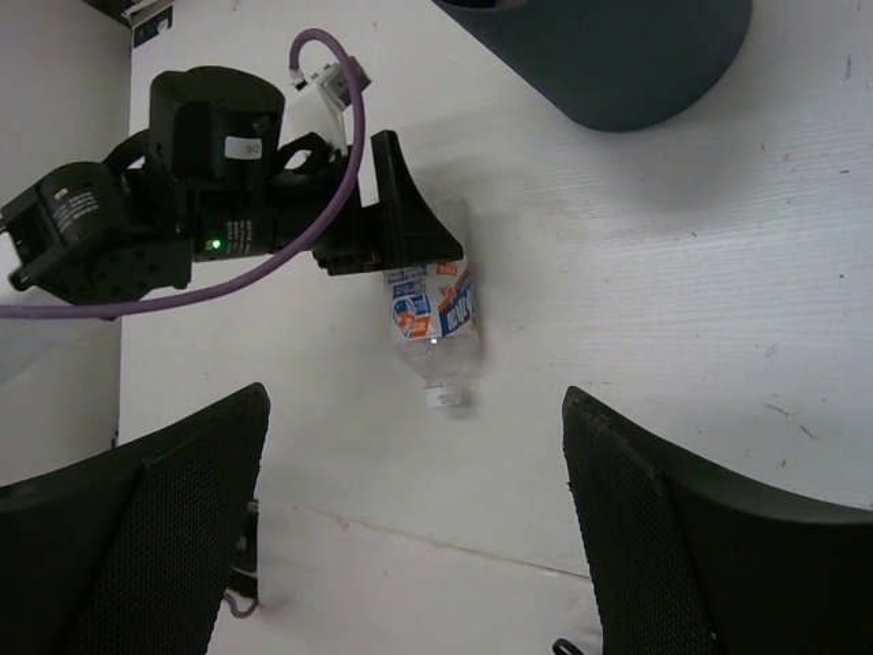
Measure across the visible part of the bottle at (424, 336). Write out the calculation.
Real size: about 7.2 cm
Endpoints: (394, 340), (476, 330)
Size in pixels = sqrt((476 - 394)^2 + (340 - 330)^2) = 83 px
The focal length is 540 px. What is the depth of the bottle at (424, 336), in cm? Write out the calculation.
Distance from the camera = focal length * real size / size in pixels = 540 * 7.2 / 83 = 46.8 cm
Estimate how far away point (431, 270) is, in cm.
44.3
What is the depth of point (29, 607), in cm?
6.5
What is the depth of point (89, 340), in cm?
87.1
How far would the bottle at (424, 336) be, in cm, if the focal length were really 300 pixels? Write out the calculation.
Distance from the camera = focal length * real size / size in pixels = 300 * 7.2 / 83 = 26.0 cm
